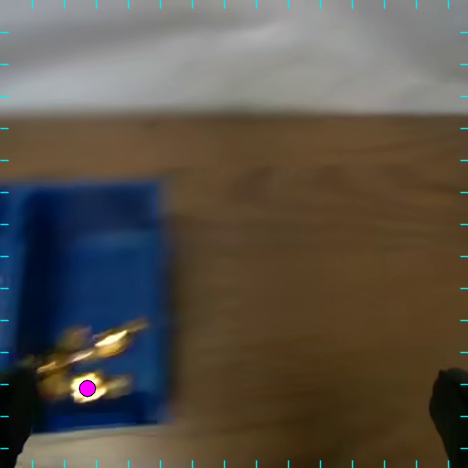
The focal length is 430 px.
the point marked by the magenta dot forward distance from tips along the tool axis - 14.9 centimeters
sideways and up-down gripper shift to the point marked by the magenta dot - left by 11.5 centimeters, then down by 17.3 centimeters
